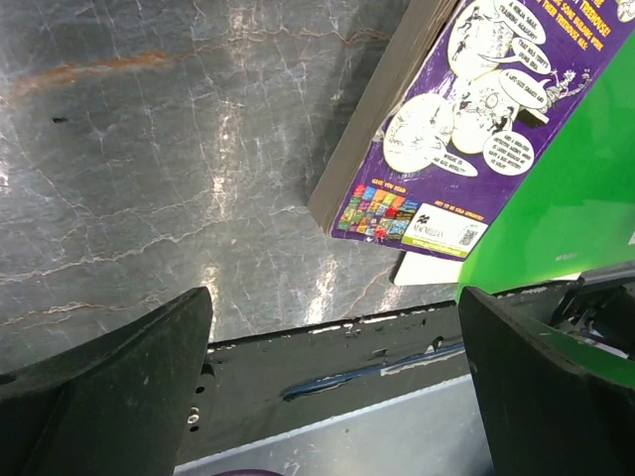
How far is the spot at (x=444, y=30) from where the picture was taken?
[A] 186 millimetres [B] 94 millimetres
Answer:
[A] 186 millimetres
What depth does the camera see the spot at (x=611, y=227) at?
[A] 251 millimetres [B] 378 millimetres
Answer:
[B] 378 millimetres
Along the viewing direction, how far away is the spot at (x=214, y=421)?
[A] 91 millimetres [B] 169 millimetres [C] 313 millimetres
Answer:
[C] 313 millimetres
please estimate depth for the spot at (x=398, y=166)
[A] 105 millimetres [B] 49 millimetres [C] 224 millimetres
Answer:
[C] 224 millimetres
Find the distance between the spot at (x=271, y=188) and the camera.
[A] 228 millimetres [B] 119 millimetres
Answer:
[A] 228 millimetres
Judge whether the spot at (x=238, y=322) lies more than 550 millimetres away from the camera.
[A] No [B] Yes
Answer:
[A] No
